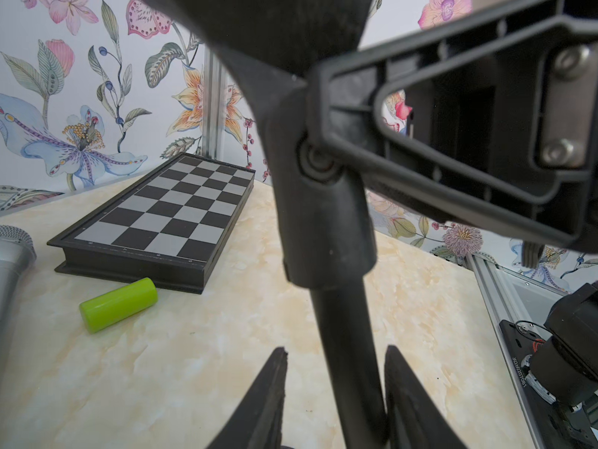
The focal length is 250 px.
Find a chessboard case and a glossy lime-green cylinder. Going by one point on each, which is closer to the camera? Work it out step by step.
Chessboard case: at (174, 214), depth ≈ 36.9 cm
Glossy lime-green cylinder: at (114, 306), depth ≈ 24.9 cm
Comparison: 24.9 < 36.9
Closer to the camera: glossy lime-green cylinder
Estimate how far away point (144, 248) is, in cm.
30.1
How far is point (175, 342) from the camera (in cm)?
26.3
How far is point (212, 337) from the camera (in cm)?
27.9
